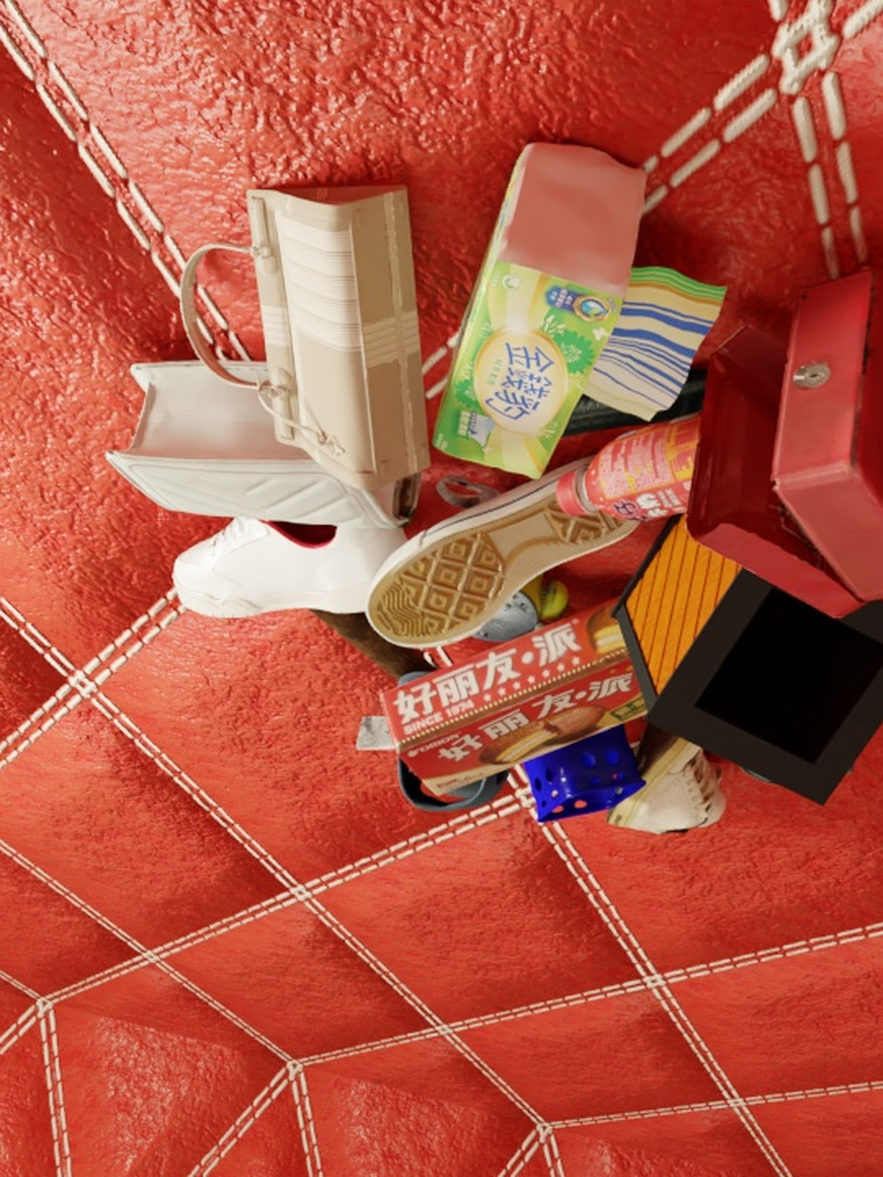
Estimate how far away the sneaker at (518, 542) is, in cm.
113.3
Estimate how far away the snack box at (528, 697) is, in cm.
125.2
